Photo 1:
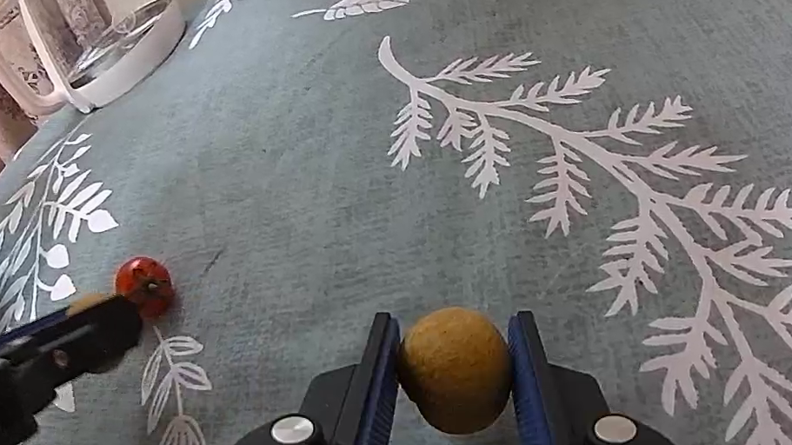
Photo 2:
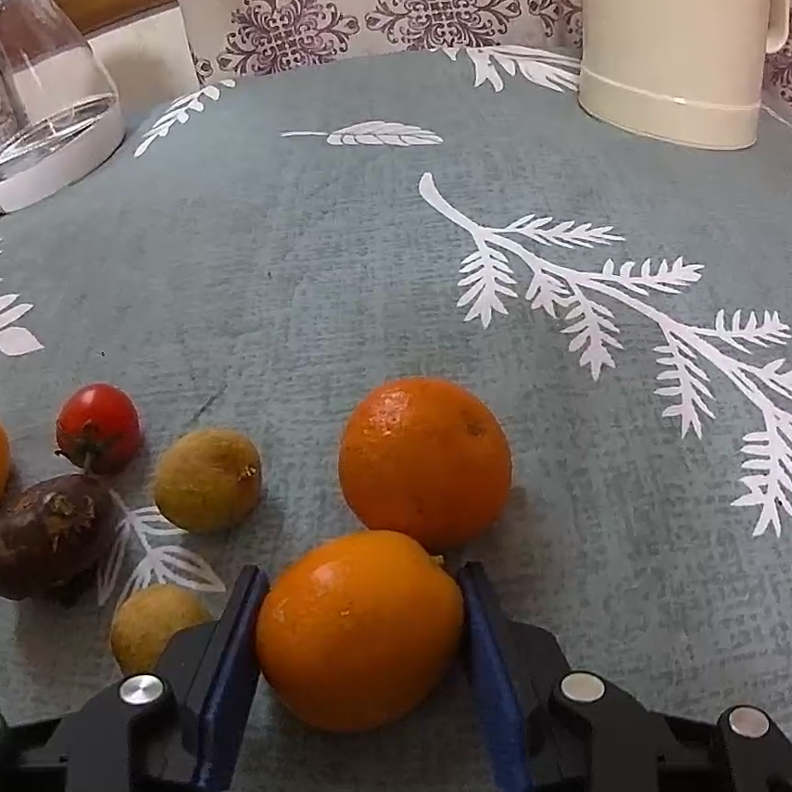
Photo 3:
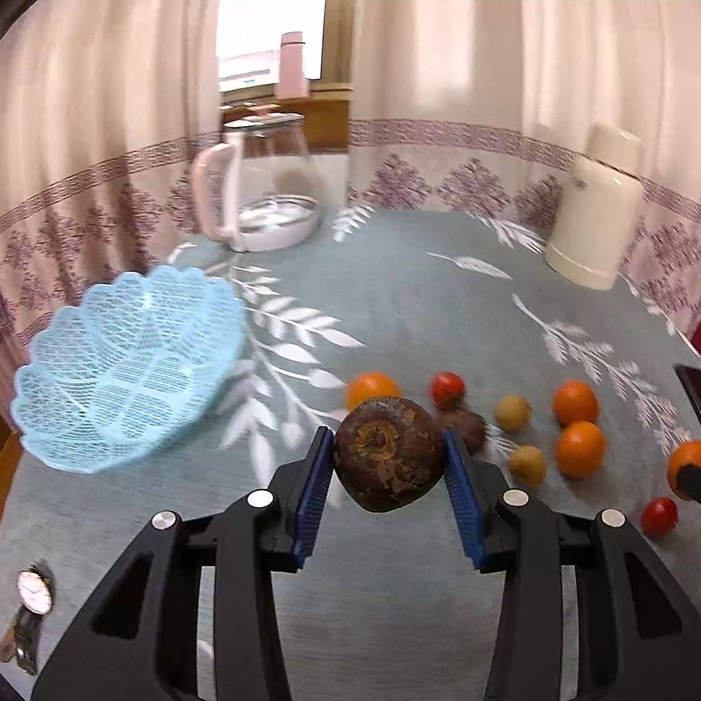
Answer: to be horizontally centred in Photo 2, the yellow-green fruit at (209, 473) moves right.
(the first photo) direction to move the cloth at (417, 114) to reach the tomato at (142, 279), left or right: left
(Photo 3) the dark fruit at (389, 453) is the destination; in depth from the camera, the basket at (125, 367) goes closer
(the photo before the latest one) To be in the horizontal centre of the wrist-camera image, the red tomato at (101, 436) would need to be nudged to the right.
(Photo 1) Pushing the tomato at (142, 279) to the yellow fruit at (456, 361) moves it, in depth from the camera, closer
